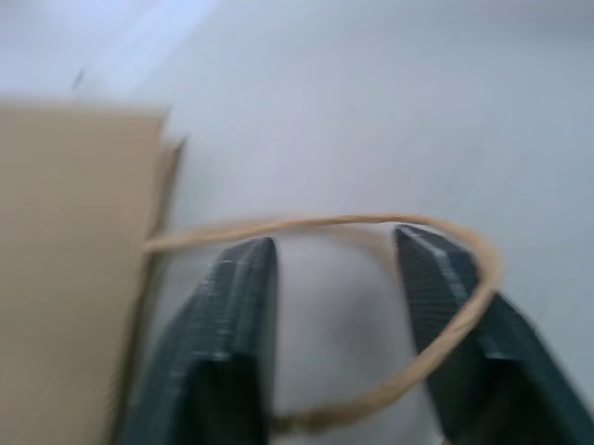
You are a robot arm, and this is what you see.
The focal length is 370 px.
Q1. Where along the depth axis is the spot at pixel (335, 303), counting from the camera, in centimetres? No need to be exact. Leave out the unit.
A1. 10

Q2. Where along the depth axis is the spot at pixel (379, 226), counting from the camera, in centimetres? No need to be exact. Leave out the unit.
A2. 11

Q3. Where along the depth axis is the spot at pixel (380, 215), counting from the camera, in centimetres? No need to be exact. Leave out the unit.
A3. 11

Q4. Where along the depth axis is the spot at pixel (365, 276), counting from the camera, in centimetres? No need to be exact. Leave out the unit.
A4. 10

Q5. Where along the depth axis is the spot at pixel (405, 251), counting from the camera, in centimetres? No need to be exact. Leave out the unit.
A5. 10

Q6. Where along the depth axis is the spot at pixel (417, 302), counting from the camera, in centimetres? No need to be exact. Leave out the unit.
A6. 9

